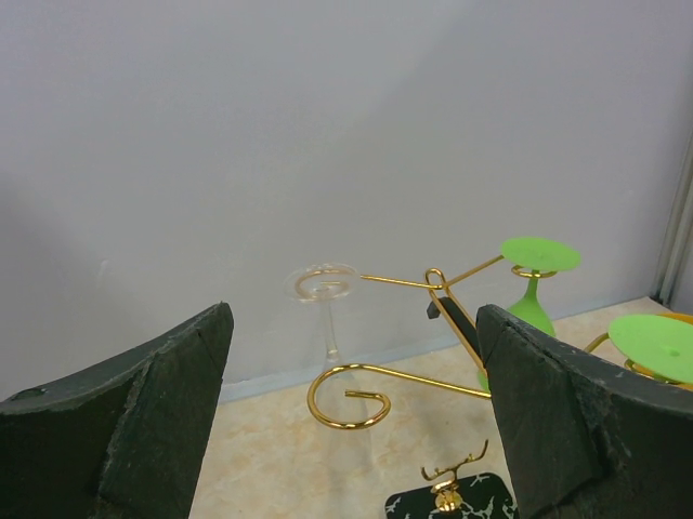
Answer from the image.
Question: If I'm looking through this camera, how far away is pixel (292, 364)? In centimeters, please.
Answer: 70.5 cm

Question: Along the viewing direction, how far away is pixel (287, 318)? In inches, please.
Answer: 26.2 in

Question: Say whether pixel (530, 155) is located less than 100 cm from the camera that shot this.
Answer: Yes

